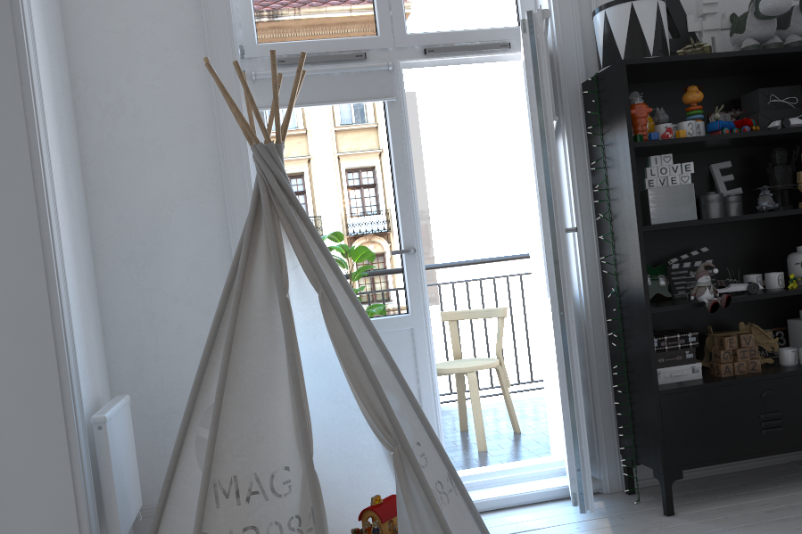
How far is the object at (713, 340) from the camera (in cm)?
319.5
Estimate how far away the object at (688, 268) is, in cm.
319.4
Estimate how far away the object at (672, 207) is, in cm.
300.6
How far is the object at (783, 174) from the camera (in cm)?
318.3
